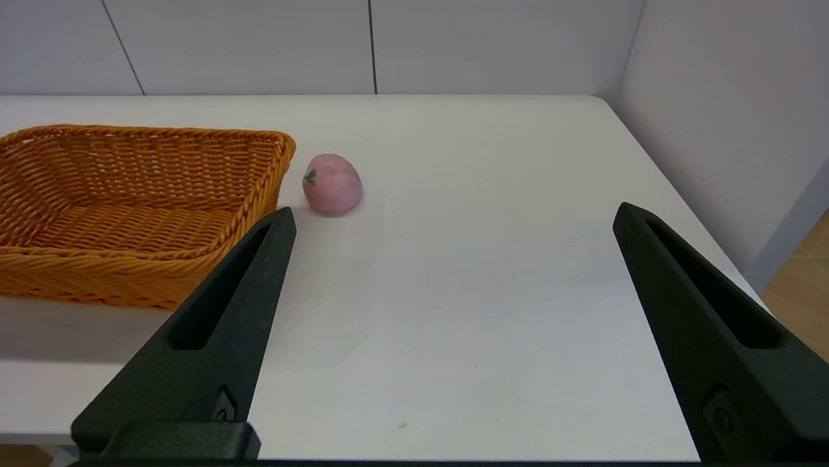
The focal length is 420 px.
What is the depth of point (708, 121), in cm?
45.0
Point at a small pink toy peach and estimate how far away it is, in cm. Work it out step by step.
Location: (333, 184)
Opposite edges: (321, 155), (342, 215)
Size in the image = √((342 - 321)² + (215 - 155)²) = 64 px
Real size ≈ 6.5 cm
Depth = focal length × real size / size in the image = 420 × 6.5 / 64 = 42.7 cm
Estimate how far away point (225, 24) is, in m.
0.624
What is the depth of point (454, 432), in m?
0.253
